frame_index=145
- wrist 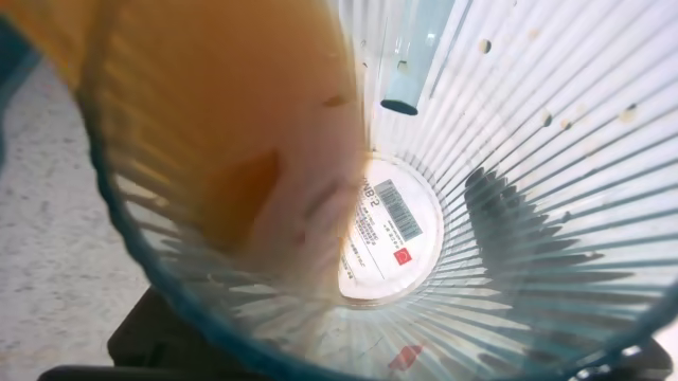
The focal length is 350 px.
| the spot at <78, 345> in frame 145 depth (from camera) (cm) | 25.8 |
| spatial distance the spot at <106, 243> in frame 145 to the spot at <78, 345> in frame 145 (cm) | 7.8 |
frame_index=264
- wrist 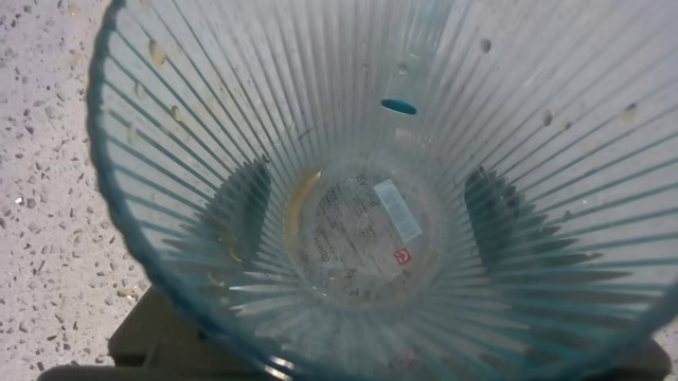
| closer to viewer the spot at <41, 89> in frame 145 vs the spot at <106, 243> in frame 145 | spot at <41, 89> in frame 145 |
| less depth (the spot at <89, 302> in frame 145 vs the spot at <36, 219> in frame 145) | spot at <36, 219> in frame 145 |
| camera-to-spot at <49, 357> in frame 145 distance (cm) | 23.8 |
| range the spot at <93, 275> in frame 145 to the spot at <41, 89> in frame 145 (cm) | 13.8 |
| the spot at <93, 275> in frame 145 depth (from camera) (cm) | 26.4 |
